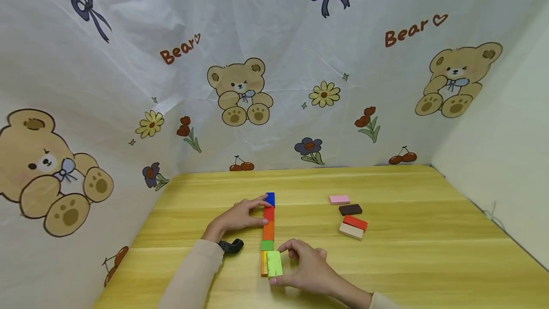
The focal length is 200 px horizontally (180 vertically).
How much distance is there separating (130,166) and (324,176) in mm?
612

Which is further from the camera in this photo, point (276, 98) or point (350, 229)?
point (276, 98)

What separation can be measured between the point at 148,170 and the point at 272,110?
441 millimetres

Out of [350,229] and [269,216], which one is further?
[269,216]

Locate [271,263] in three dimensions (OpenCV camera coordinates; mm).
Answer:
(-2, 257, 428)

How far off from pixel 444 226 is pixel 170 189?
0.87 m

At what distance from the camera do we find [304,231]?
575 millimetres

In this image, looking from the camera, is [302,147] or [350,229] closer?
[350,229]

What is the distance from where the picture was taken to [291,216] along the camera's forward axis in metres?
0.61

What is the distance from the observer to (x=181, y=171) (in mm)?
791

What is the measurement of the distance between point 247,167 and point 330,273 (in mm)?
490

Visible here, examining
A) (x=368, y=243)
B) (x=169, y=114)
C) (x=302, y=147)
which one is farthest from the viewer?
(x=302, y=147)

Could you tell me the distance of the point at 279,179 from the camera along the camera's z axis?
743mm

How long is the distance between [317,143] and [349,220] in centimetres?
29.3

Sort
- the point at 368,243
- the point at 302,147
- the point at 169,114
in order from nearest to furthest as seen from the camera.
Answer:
the point at 368,243 < the point at 169,114 < the point at 302,147

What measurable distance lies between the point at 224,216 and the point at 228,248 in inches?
3.45

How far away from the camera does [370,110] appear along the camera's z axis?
2.110 feet

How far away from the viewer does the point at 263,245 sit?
51.7 cm

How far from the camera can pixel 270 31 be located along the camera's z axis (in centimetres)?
50.3

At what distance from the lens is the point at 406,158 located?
0.77m

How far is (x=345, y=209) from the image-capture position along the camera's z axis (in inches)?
23.65

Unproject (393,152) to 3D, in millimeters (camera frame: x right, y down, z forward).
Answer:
(457, -9, 757)

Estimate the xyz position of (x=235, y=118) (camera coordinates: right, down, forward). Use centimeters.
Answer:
(-11.9, -13.0, 65.9)
